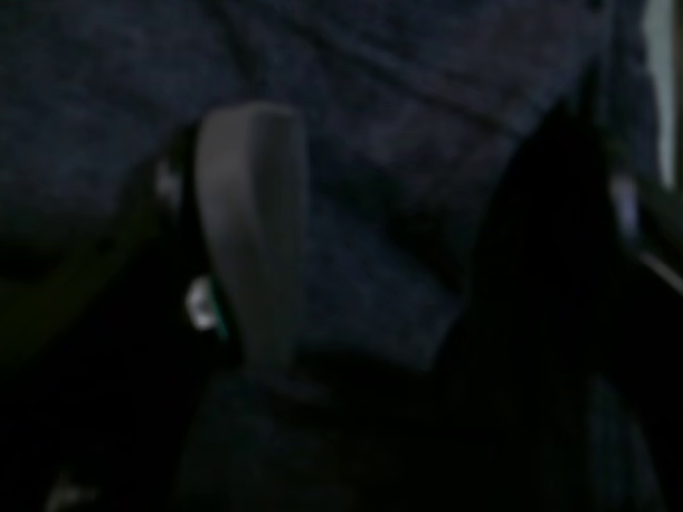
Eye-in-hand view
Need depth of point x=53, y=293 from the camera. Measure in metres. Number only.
0.074
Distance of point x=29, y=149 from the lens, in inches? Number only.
4.9
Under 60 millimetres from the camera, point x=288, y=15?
No
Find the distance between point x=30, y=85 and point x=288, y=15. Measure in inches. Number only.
2.1
